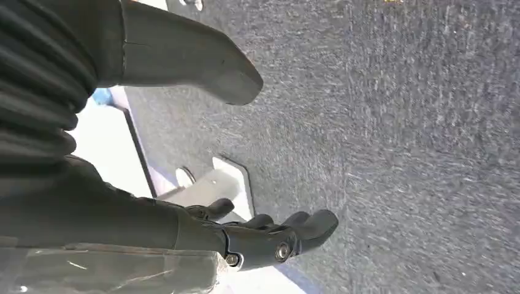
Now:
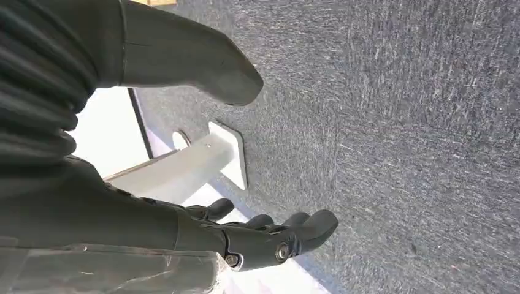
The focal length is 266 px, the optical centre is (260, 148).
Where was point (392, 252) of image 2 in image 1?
[414, 281]
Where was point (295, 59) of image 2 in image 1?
[296, 94]
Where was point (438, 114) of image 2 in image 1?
[443, 139]
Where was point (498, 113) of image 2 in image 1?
[504, 136]
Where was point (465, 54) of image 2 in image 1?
[463, 82]
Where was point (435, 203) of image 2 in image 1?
[452, 228]
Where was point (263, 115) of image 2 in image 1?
[268, 148]
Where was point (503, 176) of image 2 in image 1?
[519, 197]
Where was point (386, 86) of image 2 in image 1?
[389, 114]
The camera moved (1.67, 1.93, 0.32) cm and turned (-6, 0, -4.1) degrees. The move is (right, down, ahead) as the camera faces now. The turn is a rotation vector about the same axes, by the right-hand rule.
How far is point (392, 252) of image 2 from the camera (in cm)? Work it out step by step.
In image 1: (414, 281)
Lens distortion: small
Without the rotation = (414, 281) rotated by (6, 0, 4.1) degrees = (398, 258)
Parallax in x = 398 - 392 = 6 px, too small to triangulate
Estimated depth ≈ 67.7 cm
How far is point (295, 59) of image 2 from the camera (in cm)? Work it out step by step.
In image 1: (296, 94)
Lens distortion: small
Without the rotation = (296, 94) rotated by (6, 0, 4.1) degrees = (302, 67)
Parallax in y = 67 - 59 = 8 px, too small to triangulate
Estimated depth ≈ 67.7 cm
